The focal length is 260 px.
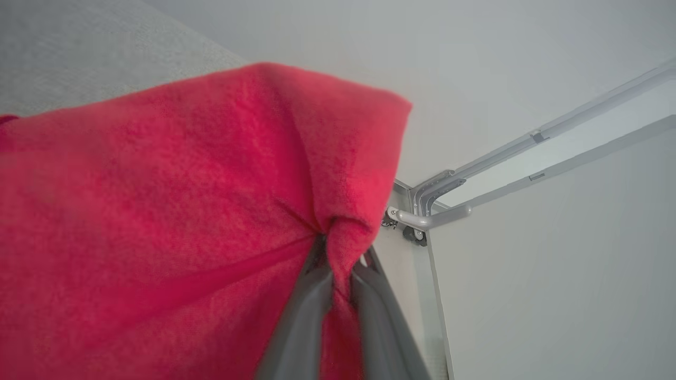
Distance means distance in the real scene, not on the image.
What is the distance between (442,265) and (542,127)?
0.461 m

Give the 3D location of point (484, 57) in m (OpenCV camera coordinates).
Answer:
(0.307, -0.319, 0.536)

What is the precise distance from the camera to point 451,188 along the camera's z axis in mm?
904

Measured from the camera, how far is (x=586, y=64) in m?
0.526

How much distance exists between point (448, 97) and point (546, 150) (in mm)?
358

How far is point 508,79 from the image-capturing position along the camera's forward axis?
57.1cm

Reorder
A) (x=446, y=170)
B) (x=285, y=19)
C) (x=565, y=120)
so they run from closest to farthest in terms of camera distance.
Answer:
(x=285, y=19) → (x=565, y=120) → (x=446, y=170)

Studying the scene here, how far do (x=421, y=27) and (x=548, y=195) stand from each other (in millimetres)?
476

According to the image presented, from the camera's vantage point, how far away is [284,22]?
48.7 cm

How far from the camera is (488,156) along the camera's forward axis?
2.521ft

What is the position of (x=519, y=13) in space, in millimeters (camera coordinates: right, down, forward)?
(334, -361, 460)

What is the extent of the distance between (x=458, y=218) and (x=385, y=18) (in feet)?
1.875

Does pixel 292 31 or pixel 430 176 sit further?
pixel 430 176

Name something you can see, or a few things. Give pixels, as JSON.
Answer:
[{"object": "garment", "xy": [185, 211]}]

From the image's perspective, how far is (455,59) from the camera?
0.541 m

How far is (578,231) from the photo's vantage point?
533mm

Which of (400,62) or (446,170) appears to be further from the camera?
(446,170)

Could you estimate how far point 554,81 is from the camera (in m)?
0.567
